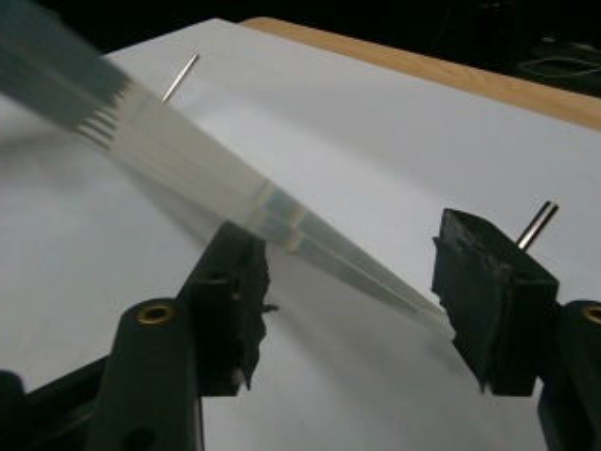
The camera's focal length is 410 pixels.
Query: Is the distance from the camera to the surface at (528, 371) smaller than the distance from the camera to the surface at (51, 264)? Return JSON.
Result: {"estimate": true}
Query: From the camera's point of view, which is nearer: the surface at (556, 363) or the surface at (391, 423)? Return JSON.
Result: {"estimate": "surface at (556, 363)"}
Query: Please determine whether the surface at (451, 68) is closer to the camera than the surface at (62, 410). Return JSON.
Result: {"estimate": false}
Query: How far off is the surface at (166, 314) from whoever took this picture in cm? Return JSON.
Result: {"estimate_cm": 7.1}
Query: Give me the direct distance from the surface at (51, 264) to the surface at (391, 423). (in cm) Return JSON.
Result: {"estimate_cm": 21.7}
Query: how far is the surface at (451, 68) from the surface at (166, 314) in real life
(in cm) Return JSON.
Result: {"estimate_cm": 44.8}
